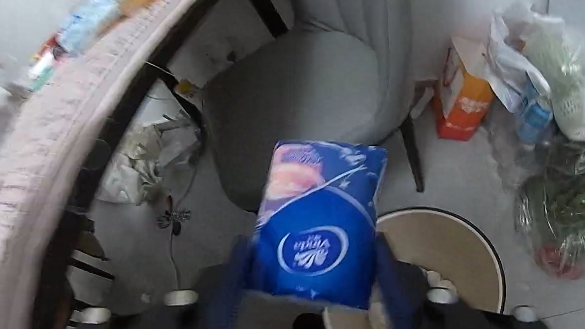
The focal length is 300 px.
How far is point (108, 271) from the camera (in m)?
1.051
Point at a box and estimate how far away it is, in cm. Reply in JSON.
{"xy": [463, 94], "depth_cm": 74.4}
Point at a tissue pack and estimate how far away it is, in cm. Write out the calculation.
Pixel: (318, 214)
Edge pixels: (258, 215), (374, 228)
Size in the image = √((374 - 258)² + (228 - 215)²) = 117 px
True size ≈ 4.8 cm
Depth = focal length · true size / size in the image = 300 · 4.8 / 117 = 12.3 cm
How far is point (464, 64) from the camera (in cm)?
71.6
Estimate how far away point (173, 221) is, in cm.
110.4
